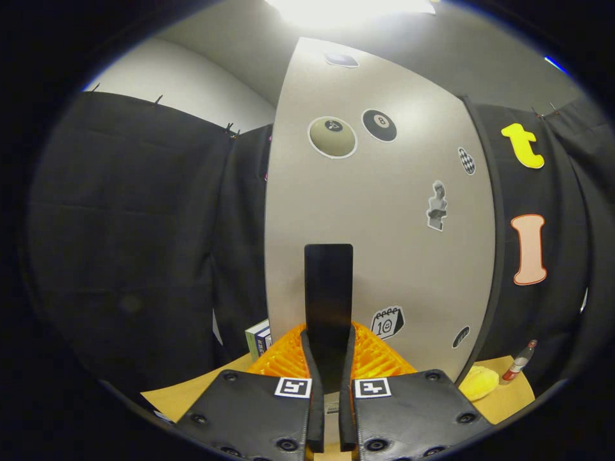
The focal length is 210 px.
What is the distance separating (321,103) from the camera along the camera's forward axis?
0.565ft

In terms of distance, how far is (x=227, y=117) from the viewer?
1623mm

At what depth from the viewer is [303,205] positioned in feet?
0.527

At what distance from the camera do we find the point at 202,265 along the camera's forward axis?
2.986 ft

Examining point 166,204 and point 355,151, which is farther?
point 166,204

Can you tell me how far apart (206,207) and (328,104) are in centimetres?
96.5

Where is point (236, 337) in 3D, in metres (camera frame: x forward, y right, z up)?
(0.878, -0.377, -0.600)

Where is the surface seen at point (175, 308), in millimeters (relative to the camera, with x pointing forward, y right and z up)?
(744, -606, -381)

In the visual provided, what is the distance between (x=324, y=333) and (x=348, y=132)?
0.644 feet

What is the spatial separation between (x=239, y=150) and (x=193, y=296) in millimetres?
897

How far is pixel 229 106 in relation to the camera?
162.0 centimetres

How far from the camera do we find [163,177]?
2.550ft

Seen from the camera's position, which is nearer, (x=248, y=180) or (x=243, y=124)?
(x=248, y=180)

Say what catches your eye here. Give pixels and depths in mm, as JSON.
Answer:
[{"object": "black handle", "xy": [328, 288], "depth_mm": 125}, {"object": "cabinet door", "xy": [381, 211], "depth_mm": 186}]

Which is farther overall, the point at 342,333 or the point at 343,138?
the point at 343,138

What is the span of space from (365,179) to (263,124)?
244.2 centimetres

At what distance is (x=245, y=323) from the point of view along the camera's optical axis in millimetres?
876

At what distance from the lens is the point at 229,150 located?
1.110m
